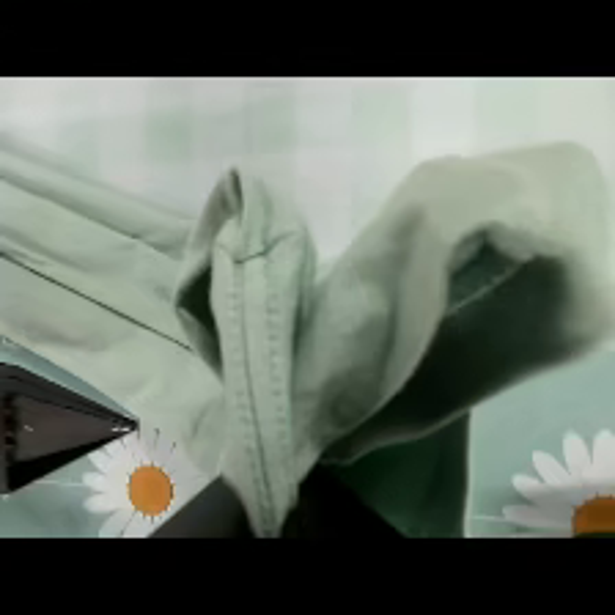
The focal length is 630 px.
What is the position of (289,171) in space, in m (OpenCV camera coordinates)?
(0.016, -0.123, 0.453)

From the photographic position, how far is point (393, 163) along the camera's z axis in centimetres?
43.1

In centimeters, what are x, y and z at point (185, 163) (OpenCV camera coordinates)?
(-6.2, -13.6, 47.9)

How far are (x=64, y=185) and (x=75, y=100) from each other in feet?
0.233

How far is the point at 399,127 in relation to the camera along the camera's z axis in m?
0.429

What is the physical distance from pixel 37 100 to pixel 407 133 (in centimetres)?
30.2

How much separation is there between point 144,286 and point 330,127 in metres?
0.176

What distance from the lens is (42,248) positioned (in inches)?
18.87

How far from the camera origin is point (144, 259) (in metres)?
0.467

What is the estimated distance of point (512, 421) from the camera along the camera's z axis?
0.409 m

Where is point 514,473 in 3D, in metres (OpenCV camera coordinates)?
(0.161, 0.086, 0.410)

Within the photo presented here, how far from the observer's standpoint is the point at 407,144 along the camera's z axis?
428 mm

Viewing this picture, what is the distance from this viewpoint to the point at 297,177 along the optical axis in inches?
17.75

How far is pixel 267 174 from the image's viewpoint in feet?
1.502

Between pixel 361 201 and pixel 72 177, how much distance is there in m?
0.234

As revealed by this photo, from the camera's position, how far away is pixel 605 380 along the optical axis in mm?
392

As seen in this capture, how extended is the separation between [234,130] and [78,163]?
0.443ft

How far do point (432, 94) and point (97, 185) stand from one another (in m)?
0.259
